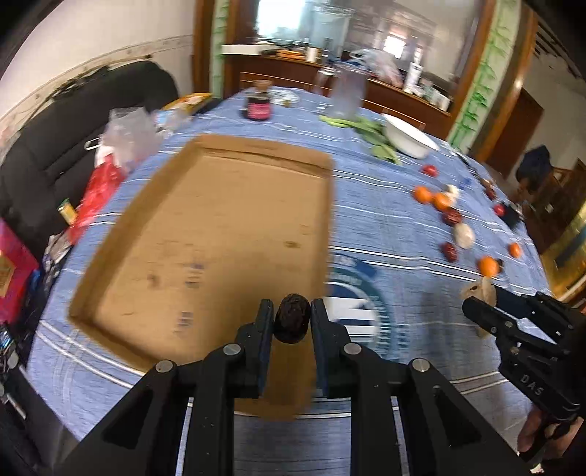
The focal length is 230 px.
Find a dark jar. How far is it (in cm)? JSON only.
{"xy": [258, 106], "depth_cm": 39.8}
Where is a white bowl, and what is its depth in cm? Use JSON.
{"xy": [408, 137], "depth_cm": 38.8}
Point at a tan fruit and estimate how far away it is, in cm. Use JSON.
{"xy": [481, 288], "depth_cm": 13.4}
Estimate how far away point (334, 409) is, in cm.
14.3
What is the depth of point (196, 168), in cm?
29.3
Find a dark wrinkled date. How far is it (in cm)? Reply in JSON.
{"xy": [291, 318], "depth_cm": 11.1}
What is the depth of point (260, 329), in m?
0.091
